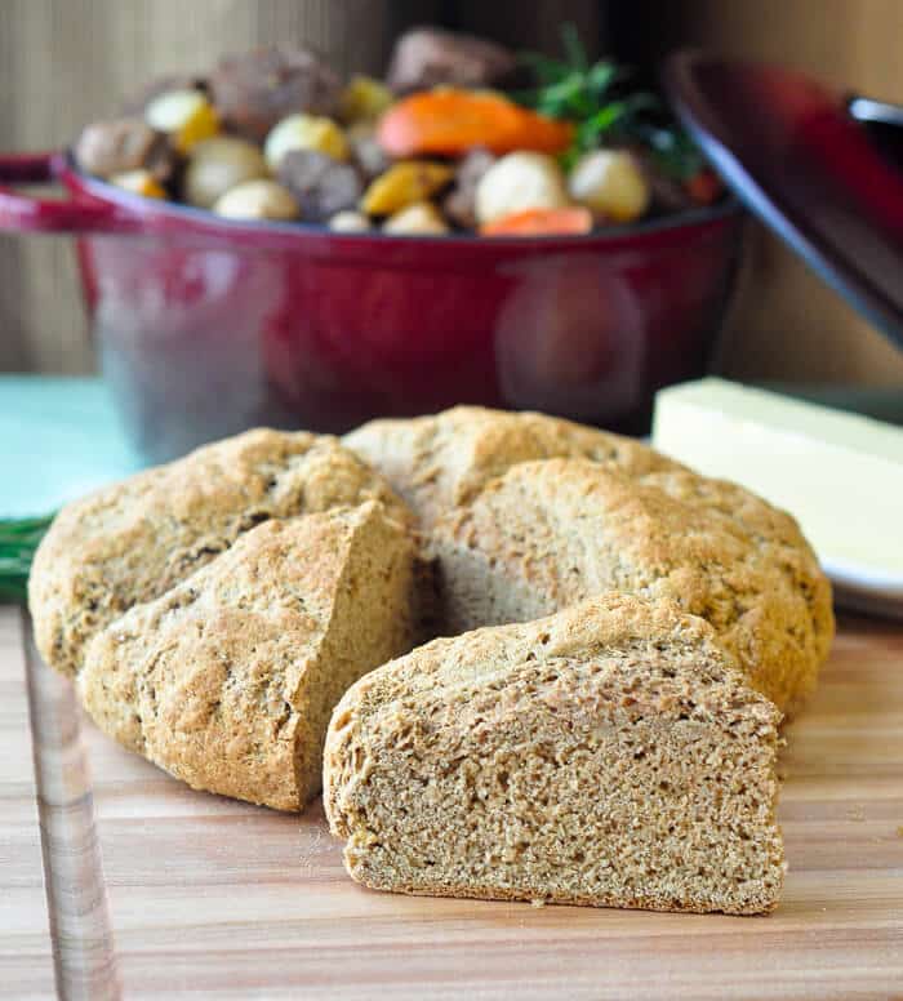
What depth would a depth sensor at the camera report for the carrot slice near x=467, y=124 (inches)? About 32 in.
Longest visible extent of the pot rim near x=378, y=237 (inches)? About 9 in.
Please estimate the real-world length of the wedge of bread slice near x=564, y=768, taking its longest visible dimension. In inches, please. About 5 in.
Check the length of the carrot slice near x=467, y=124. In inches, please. About 3 in.
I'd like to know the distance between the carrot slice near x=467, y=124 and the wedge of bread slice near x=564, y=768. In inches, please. About 12 in.
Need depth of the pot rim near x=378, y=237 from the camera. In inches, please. About 30 in.
